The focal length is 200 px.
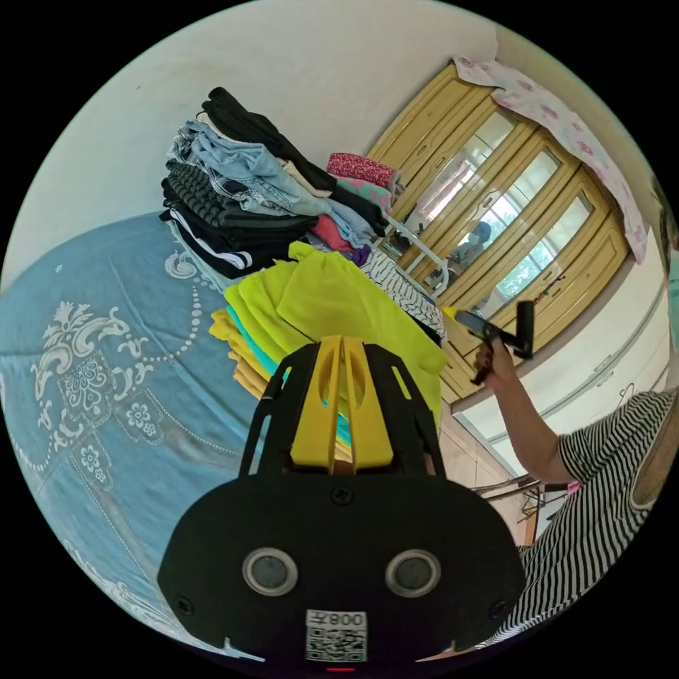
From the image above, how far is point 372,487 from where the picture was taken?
4.8 centimetres

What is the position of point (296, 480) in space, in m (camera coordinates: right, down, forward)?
(-0.014, 0.040, 0.050)

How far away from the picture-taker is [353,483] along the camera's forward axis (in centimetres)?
5.0

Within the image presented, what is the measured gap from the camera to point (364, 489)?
0.048 metres

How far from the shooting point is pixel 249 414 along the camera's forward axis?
7.02 inches

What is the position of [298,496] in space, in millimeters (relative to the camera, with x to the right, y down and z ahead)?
(-13, 43, 46)

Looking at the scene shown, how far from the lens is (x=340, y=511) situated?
1.69 inches

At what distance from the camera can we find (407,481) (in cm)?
4.9

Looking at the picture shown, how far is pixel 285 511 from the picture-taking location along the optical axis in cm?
4.2

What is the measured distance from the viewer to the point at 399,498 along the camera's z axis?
45 mm

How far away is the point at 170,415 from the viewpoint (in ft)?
0.433

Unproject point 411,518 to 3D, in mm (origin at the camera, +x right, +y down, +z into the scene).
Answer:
(19, 47, 40)
